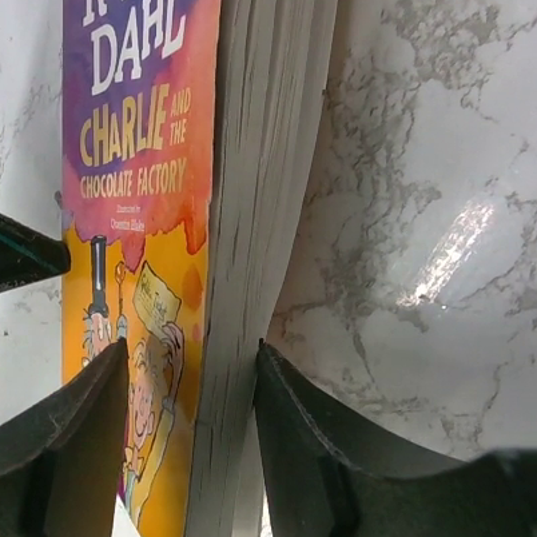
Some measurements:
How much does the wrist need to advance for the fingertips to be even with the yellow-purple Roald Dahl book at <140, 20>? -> 81 mm or so.
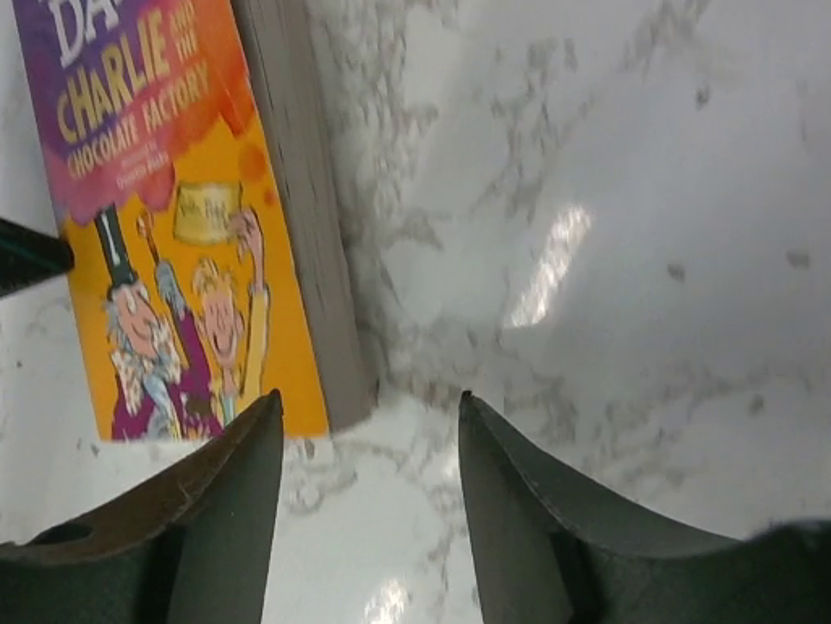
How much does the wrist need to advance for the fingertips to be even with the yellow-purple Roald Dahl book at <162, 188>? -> 80 mm or so.
